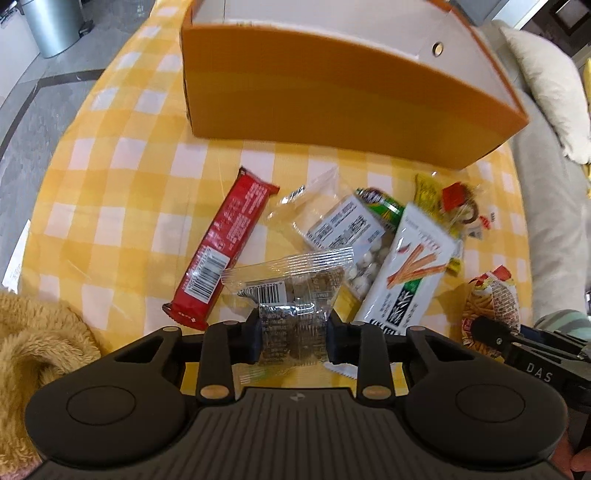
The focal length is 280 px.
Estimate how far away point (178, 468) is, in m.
0.035
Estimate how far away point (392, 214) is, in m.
0.212
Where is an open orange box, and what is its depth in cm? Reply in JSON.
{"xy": [332, 96], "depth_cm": 17.2}
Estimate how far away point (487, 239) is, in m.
0.262
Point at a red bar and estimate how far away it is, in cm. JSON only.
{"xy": [221, 247], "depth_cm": 18.3}
